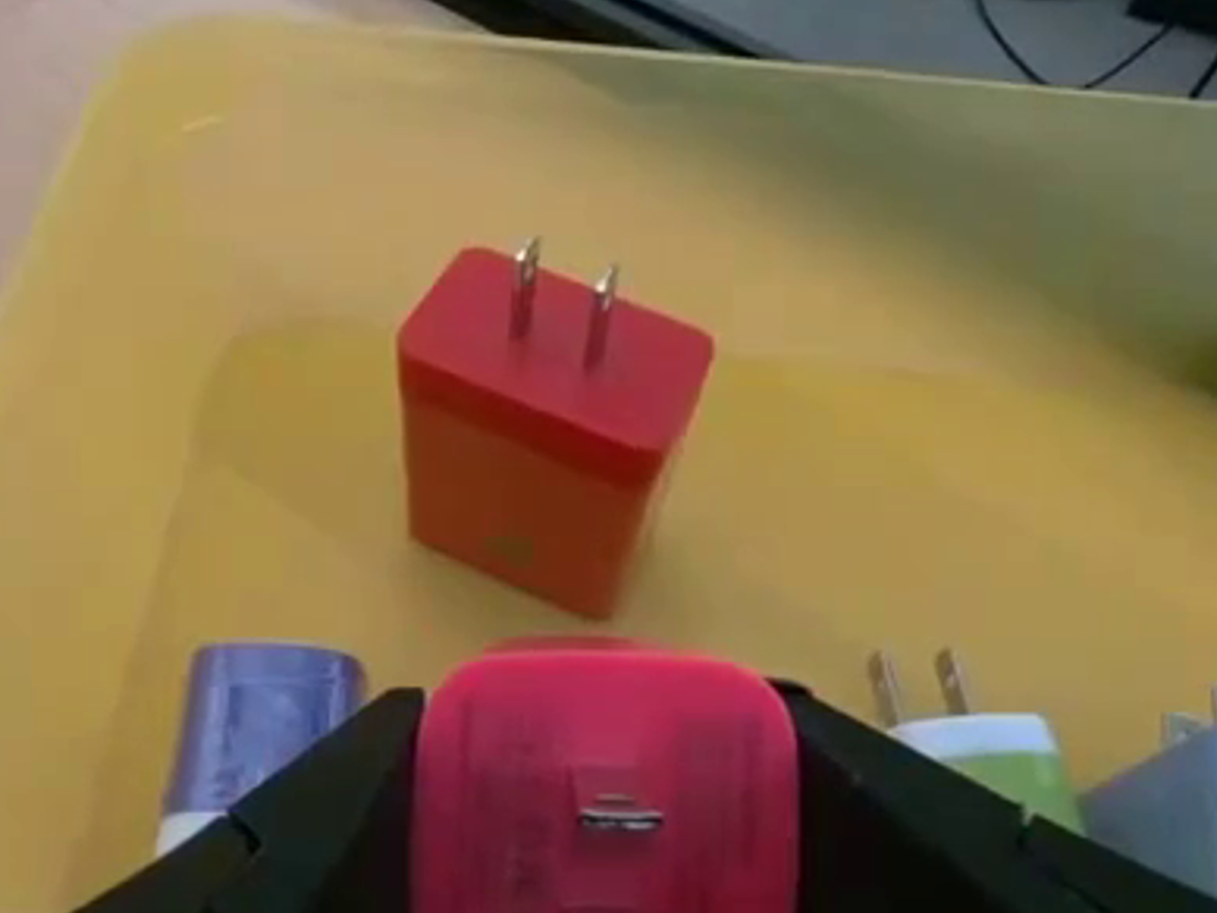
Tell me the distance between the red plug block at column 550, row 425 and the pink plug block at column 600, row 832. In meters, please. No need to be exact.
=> 0.08 m
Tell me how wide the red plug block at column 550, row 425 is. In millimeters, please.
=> 44 mm
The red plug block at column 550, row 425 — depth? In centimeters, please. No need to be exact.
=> 15 cm
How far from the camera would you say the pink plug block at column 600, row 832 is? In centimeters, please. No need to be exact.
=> 9 cm
